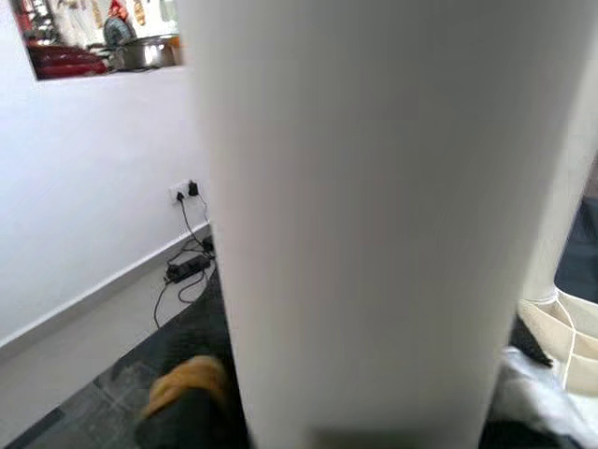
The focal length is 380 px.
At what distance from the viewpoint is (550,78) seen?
55 millimetres

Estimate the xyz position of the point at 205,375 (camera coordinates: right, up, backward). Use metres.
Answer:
(-0.020, -0.031, -0.076)

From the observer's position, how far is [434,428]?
70 mm

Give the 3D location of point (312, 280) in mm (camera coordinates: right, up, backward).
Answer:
(1, -9, -61)

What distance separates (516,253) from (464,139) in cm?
2.2

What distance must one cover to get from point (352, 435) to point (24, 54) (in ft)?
4.57

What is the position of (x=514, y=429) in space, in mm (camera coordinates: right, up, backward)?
(40, -40, -72)

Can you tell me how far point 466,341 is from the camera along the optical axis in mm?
64

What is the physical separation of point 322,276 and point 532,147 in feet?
0.12

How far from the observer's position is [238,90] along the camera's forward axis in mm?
58

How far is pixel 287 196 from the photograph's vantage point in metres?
0.06

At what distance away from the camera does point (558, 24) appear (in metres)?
0.05

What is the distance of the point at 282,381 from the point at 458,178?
0.156ft

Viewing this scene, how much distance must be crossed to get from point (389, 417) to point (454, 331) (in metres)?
0.02

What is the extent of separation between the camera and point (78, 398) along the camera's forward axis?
315 mm

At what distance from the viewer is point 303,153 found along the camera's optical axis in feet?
0.19

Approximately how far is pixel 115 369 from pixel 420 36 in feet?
1.25

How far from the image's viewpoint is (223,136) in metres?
0.06
